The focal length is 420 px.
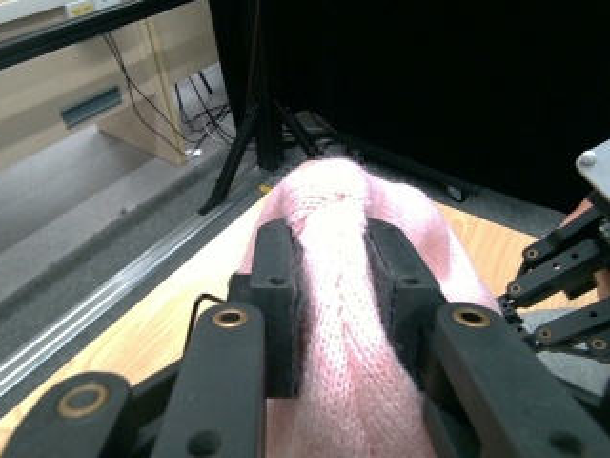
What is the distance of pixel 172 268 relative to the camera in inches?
49.97

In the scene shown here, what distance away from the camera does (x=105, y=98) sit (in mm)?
1303

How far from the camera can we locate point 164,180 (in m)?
1.587

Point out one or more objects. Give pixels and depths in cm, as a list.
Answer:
- pink knit (338, 287): 8.4 cm

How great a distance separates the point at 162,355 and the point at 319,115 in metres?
1.367

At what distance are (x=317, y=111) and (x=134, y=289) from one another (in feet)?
3.094

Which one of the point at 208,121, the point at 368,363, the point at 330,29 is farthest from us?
the point at 208,121

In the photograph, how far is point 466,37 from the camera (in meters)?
1.107

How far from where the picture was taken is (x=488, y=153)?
1274 mm

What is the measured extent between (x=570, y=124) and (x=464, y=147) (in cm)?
29.3

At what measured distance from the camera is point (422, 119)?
4.426 ft

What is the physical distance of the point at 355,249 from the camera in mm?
91

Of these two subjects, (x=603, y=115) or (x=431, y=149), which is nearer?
(x=603, y=115)

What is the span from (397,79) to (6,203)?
4.826 feet

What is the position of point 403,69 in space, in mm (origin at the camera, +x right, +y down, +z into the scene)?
(299, -488, 1281)

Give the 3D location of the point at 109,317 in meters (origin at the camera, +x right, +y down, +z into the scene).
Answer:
(-0.552, 0.250, 1.136)

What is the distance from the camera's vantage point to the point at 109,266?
50.00 inches

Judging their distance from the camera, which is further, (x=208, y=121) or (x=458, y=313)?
(x=208, y=121)
